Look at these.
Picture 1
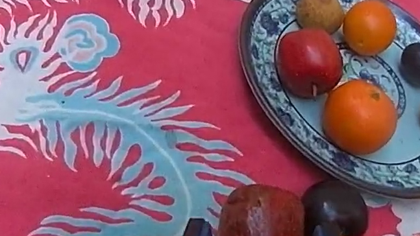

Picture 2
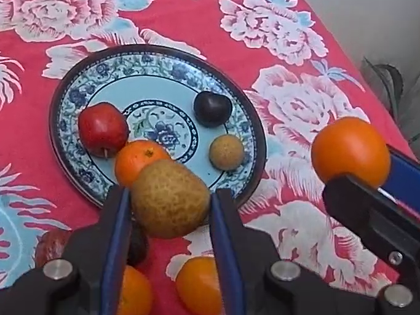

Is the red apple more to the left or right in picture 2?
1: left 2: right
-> 1
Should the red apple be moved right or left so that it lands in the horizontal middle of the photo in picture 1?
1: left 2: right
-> 1
